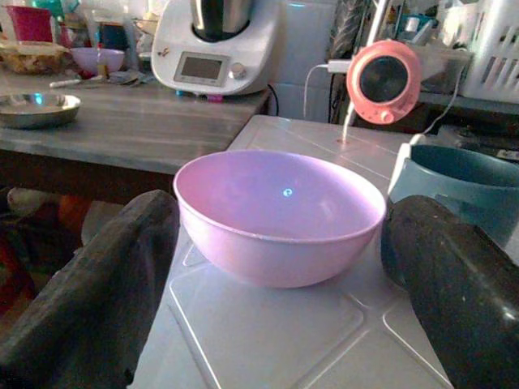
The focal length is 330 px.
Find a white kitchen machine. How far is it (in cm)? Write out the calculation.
Location: (213, 46)
Endpoints: (153, 47), (272, 47)
Size in the image = 272 - 153 = 119 px
Actual size ≈ 30.4 cm
Distance = focal length · actual size / size in the image = 330 · 30.4 / 119 = 84.3 cm
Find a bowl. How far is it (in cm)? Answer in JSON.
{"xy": [280, 219], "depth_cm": 29.0}
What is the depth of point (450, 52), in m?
0.671
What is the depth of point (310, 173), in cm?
29.2
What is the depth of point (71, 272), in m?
0.060
